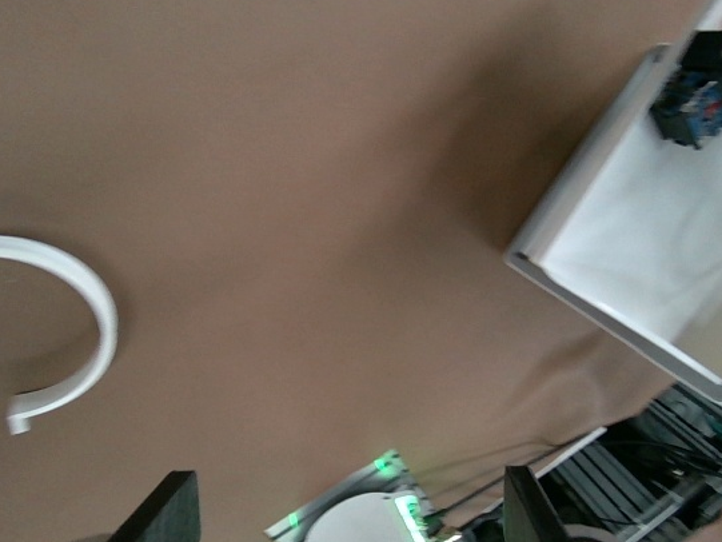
Prompt: Quick one: the surface at <344, 130> nearer the lens than the surface at <569, 240>? Reply YES or NO.
Response: NO

Prompt: Could you work out the distance between the surface at <318, 365> and the surface at <344, 130>?
Response: 25.5 cm

Prompt: distance the surface at <168, 485> and the surface at <146, 88>
Response: 34.5 cm

Prompt: What's the camera's distance to the surface at <6, 35>?
Response: 36.0 cm

